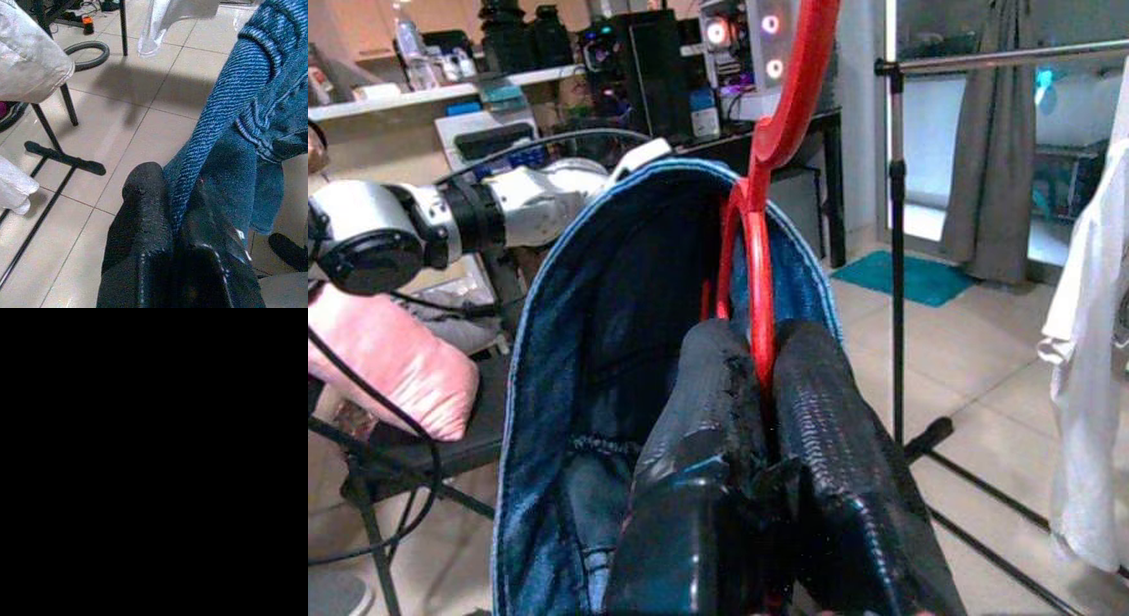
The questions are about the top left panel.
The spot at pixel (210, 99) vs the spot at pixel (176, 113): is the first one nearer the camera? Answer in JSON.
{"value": true}
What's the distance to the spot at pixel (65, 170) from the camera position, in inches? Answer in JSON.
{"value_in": 40}
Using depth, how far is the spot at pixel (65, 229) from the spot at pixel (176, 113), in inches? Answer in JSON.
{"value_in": 26}
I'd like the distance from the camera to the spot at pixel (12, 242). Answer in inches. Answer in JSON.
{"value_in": 33}
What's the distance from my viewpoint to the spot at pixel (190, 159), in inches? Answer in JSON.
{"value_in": 3}
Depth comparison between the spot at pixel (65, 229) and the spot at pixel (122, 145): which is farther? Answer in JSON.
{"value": "spot at pixel (122, 145)"}
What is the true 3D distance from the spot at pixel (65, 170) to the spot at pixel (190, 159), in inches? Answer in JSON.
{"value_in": 40}
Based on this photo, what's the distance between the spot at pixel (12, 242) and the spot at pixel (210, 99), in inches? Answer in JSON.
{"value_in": 38}
